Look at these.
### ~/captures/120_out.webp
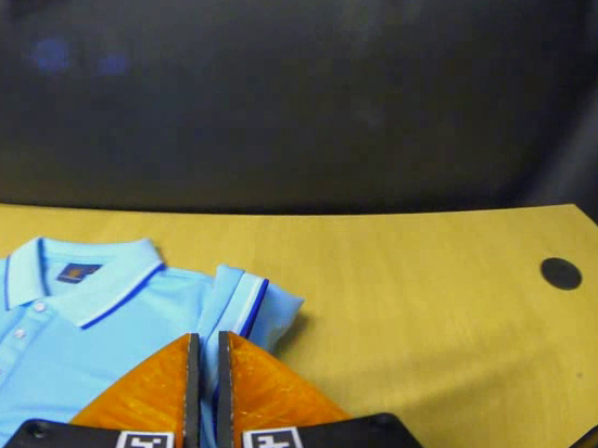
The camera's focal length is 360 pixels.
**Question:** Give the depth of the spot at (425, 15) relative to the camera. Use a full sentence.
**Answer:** The spot at (425, 15) appears at a camera distance of 0.273 metres.

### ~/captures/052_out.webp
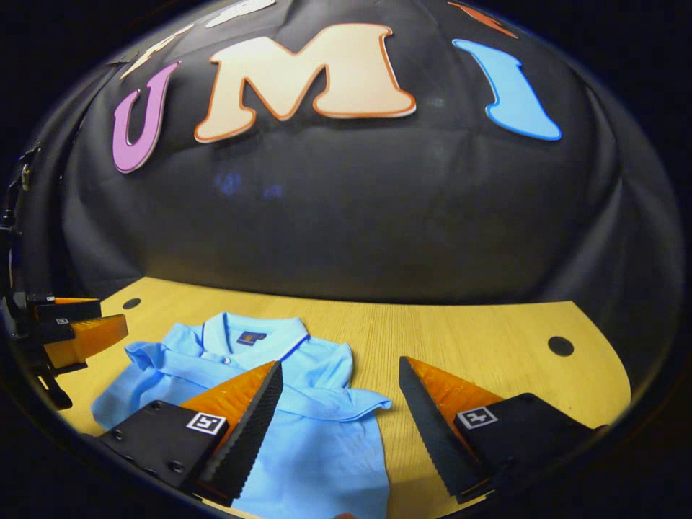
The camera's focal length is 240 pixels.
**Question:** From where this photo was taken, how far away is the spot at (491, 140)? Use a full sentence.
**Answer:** From the viewpoint of this photo, the spot at (491, 140) is 0.254 metres away.

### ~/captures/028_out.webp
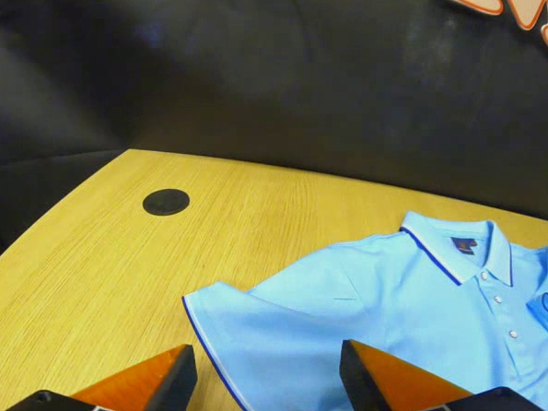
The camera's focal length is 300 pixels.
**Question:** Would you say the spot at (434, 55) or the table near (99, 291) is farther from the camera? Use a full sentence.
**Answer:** Comparing the table near (99, 291) and the spot at (434, 55), the more distant object is the spot at (434, 55).

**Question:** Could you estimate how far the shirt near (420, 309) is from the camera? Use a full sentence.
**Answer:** Along the camera's viewing axis, the shirt near (420, 309) is 0.215 metres out.

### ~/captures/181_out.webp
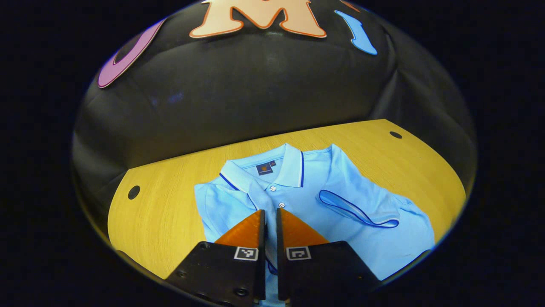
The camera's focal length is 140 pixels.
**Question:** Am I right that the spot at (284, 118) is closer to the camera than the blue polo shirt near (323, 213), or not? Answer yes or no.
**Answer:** no

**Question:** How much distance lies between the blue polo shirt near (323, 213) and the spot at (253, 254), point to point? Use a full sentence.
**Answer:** The estimated distance from the spot at (253, 254) to the blue polo shirt near (323, 213) is 0.130 metres.

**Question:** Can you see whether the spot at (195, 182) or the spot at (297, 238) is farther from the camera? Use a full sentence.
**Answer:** Between the spot at (195, 182) and the spot at (297, 238), the greater distance from the camera belongs to the spot at (195, 182).

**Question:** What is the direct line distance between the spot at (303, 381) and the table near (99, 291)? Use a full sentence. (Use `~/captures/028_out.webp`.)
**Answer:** Between the spot at (303, 381) and the table near (99, 291), the distance is 0.169 metres.

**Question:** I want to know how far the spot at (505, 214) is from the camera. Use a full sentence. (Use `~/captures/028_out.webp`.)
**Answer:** The estimated depth of the spot at (505, 214) from the camera is 0.381 metres.

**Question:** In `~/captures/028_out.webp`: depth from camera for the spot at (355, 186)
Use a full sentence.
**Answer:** Seen from the camera, the spot at (355, 186) lies at a depth of 0.386 metres.

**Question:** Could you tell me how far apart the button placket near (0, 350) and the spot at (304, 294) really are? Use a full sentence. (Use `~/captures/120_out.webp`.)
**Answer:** The Euclidean distance from the button placket near (0, 350) to the spot at (304, 294) measures 0.254 metres.

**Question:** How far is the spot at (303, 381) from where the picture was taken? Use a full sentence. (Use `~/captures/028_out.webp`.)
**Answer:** From where the picture was taken, the spot at (303, 381) is about 0.149 metres away.

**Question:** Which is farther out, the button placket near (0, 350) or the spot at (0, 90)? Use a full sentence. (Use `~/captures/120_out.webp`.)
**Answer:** Comparing the button placket near (0, 350) with the spot at (0, 90), the object at greater depth is the spot at (0, 90).

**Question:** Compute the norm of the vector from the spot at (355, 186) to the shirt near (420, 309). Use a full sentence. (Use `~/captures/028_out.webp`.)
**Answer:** The estimated distance from the shirt near (420, 309) to the spot at (355, 186) is 0.214 metres.

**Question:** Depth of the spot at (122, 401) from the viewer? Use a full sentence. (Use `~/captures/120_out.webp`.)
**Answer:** The spot at (122, 401) has a depth from the camera of 0.080 metres.

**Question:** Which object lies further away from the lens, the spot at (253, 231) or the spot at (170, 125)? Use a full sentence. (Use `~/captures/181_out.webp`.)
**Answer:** Comparing the spot at (253, 231) with the spot at (170, 125), the object at greater depth is the spot at (170, 125).

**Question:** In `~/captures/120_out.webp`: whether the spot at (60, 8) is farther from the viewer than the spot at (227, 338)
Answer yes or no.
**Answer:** yes

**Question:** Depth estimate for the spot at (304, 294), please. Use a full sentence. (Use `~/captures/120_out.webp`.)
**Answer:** Along the camera's viewing axis, the spot at (304, 294) is 0.282 metres out.

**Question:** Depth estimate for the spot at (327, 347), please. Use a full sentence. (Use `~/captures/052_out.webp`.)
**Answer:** The estimated depth of the spot at (327, 347) from the camera is 0.296 metres.

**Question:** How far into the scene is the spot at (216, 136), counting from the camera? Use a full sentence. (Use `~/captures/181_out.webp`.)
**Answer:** The distance from the camera to the spot at (216, 136) is 0.311 metres.

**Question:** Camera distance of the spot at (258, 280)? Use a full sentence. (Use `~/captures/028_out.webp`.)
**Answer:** From where the picture was taken, the spot at (258, 280) is about 0.226 metres away.

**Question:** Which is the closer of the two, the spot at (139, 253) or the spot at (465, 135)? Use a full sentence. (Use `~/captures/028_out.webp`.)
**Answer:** Between the spot at (139, 253) and the spot at (465, 135), the lens is nearest to the spot at (139, 253).

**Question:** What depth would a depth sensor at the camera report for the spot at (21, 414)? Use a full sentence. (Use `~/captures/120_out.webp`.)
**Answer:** The distance from the camera to the spot at (21, 414) is 0.140 metres.

